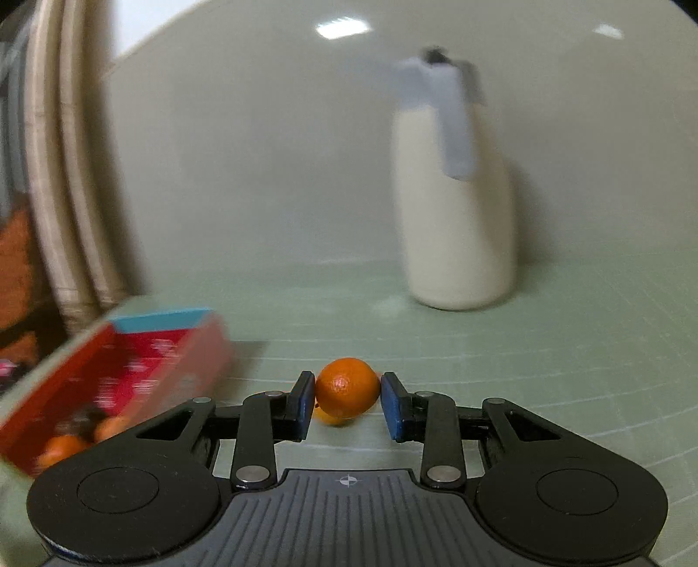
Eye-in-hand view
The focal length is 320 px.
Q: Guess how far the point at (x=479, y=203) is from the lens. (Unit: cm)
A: About 28.0 centimetres.
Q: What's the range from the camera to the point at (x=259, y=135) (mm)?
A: About 467 millimetres.
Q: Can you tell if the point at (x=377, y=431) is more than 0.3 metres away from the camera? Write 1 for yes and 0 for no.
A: 0
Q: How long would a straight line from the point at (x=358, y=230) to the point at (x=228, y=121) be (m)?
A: About 0.294 metres.
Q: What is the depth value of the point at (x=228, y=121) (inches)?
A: About 18.4 inches.
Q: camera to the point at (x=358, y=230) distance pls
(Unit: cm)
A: About 48.9 centimetres.
